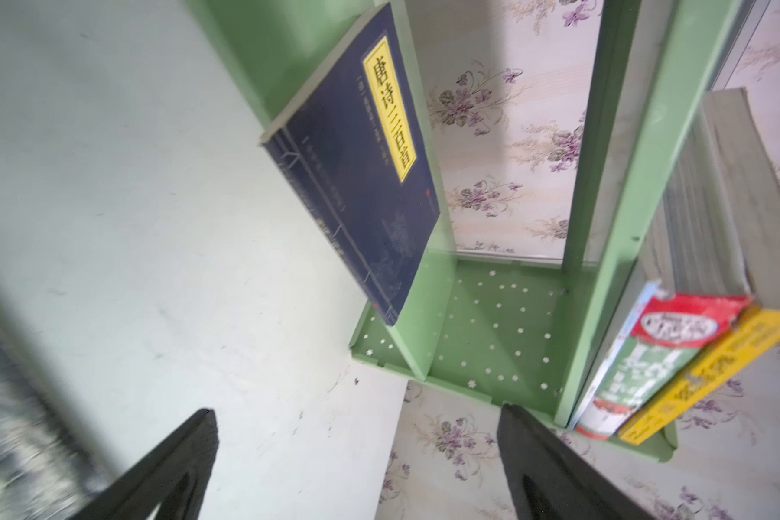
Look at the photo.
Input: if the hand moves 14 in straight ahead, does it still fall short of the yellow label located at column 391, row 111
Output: Nope
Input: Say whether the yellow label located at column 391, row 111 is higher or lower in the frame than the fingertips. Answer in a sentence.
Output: In the frame, the yellow label located at column 391, row 111 appears higher than the fingertips.
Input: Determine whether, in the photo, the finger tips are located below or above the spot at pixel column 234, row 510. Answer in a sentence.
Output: In the photo, the finger tips are above the spot at pixel column 234, row 510.
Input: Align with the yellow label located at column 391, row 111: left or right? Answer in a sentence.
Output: To center on the yellow label located at column 391, row 111, the arm must translate right.
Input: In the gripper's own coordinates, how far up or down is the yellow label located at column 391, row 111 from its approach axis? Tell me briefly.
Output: Move the gripper 3.2 in up.
